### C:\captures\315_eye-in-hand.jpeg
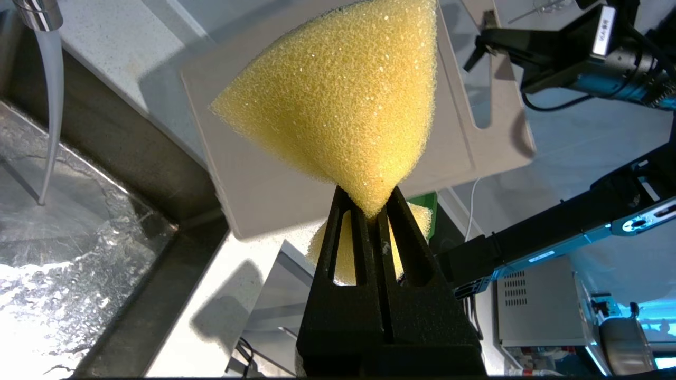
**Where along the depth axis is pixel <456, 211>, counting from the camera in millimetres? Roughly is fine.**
1276mm

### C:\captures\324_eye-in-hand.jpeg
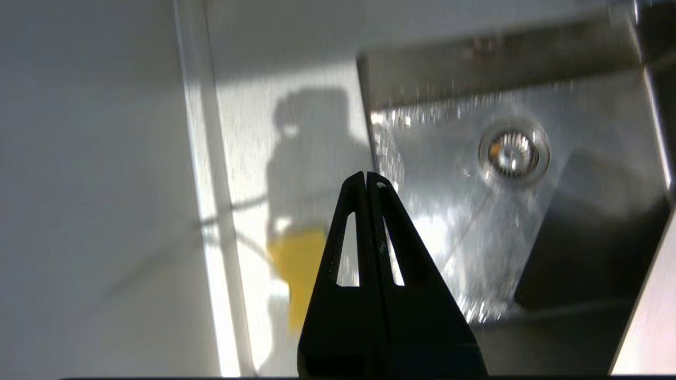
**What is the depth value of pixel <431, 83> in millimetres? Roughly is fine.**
510mm

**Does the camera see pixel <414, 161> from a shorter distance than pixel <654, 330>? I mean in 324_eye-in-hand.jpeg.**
No

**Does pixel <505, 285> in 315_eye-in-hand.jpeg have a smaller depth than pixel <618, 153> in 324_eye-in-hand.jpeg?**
No

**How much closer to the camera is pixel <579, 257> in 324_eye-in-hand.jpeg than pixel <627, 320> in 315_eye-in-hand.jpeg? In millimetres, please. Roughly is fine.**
714mm

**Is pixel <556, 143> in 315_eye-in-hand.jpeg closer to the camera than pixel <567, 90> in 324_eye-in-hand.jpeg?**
No

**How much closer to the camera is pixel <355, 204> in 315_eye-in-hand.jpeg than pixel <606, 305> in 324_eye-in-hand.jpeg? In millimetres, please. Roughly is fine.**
432mm

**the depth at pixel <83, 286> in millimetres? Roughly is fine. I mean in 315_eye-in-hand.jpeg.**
571mm

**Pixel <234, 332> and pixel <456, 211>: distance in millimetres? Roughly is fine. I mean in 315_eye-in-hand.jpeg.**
968mm

